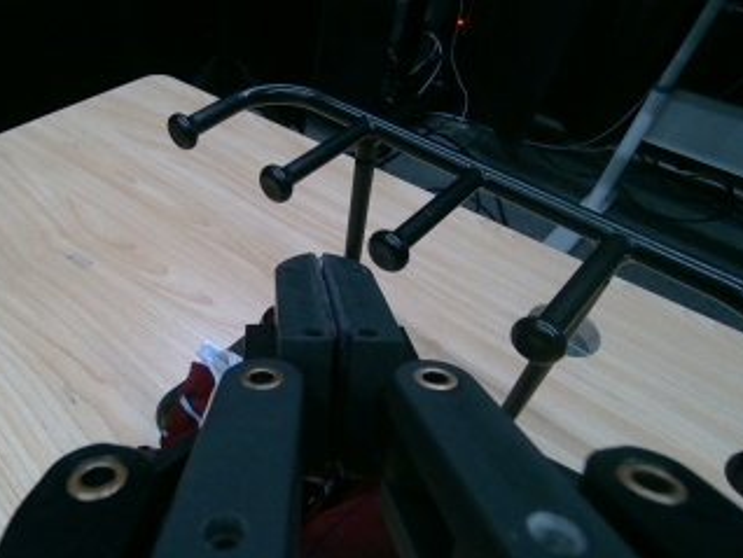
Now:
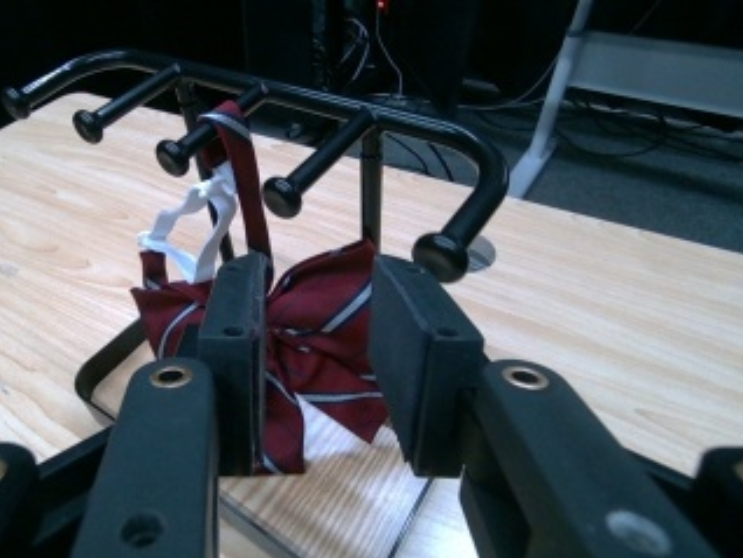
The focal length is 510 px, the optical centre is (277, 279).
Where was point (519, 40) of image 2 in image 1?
[597, 84]
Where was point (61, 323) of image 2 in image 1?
[135, 333]
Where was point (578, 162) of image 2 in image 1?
[635, 219]
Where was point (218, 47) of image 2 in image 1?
[290, 40]
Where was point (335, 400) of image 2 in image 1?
hidden
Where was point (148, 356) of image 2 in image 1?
hidden
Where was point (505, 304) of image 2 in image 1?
[610, 401]
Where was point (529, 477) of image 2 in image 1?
on the gripper
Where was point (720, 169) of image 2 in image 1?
out of view
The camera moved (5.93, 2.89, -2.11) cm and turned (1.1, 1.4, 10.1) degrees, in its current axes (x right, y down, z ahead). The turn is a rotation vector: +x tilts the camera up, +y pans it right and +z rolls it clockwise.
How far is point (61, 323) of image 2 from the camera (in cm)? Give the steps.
In image 1: (135, 333)
Lens distortion: small
With the camera's turn undone = (135, 333) rotated by (-1.1, -1.4, -10.1) degrees = (134, 369)
Disparity in x = 134 - 61 = 73 px
Pixels from centre = 134 - 277 = -143 px
Depth = (focal length · move right - pixels from centre · move ahead) / disparity = (510 · 5.93 - (-143) · (-2.11)) / 73 = (3024.3 - 301.73) / 73 = 2722.57 / 73 = 37.3 cm
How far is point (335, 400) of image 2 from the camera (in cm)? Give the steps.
In image 1: hidden, so can't triangulate
Estimated depth ≈ 25.0 cm
